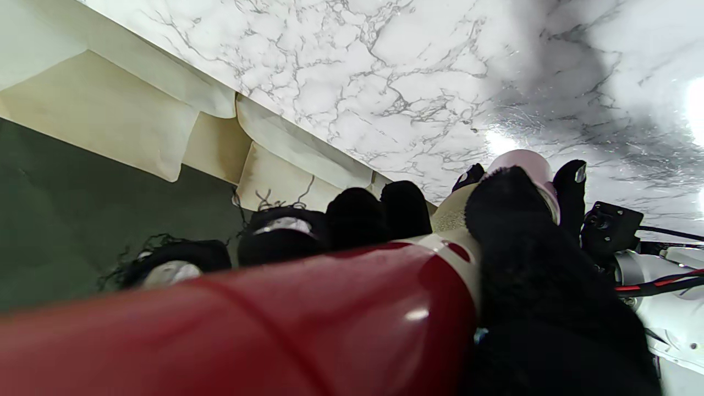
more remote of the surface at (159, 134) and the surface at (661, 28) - the surface at (159, 134)
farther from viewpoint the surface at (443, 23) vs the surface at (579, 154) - the surface at (579, 154)
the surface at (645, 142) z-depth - 15 in
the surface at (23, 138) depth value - 16 in
